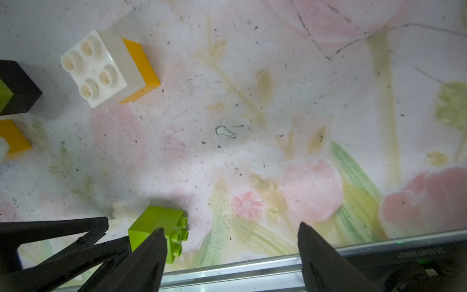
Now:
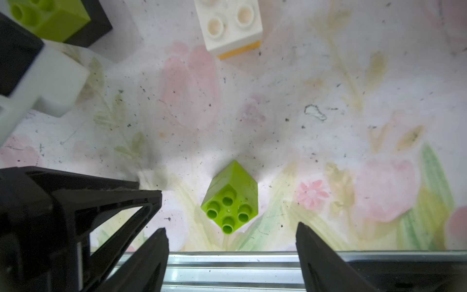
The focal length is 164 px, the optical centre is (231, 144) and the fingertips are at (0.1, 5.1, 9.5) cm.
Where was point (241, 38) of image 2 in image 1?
[114, 93]
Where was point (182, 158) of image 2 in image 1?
[127, 190]
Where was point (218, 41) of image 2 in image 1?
[96, 99]
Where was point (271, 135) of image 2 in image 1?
[194, 158]
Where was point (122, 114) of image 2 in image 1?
[69, 161]
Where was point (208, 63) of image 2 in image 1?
[124, 106]
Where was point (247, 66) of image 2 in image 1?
[156, 103]
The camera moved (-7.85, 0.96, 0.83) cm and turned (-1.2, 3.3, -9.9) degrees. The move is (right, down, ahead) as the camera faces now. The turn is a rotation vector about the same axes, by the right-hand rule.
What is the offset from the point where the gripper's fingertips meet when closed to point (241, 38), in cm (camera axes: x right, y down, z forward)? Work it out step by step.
In image 1: (114, 93)
Lens distortion: small
Corrected for the turn = (114, 93) rotated by (1.2, -3.3, 9.9) degrees = (110, 66)
Parallax in x = 110 - 241 = -131 px
Pixels from centre = 110 - 231 = -121 px
Depth = (focal length * move right - pixels from centre * move ahead) / parallax = (164 * (-7.85) - (-121) * 0.83) / (-131) = (-1287.4 - (-100.43)) / (-131) = -1186.97 / (-131) = 9.1 cm
Right of the camera ~ 0.6 cm
Down from the camera ~ -5.5 cm
Offset = (right, down, depth) - fingertips = (0.6, -5.5, 9.1) - (0.1, 5.1, 9.5) = (0.5, -10.6, -0.4) cm
Between the fingers? no
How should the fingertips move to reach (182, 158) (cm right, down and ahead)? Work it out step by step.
In image 1: (127, 190)
Lens distortion: small
Corrected for the turn = (127, 190) rotated by (1.2, -3.3, 9.9) degrees = (107, 168)
Parallax in x = 107 - 182 = -75 px
Pixels from centre = 107 - 231 = -124 px
Depth = (focal length * move right - pixels from centre * move ahead) / parallax = (164 * (-7.85) - (-124) * 0.83) / (-75) = (-1287.4 - (-102.92)) / (-75) = -1184.48 / (-75) = 15.8 cm
Right of the camera ~ -4.7 cm
Down from the camera ~ 1.2 cm
Offset = (right, down, depth) - fingertips = (-4.7, 1.2, 15.8) - (0.1, 5.1, 9.5) = (-4.8, -3.9, 6.3) cm
Between the fingers? no
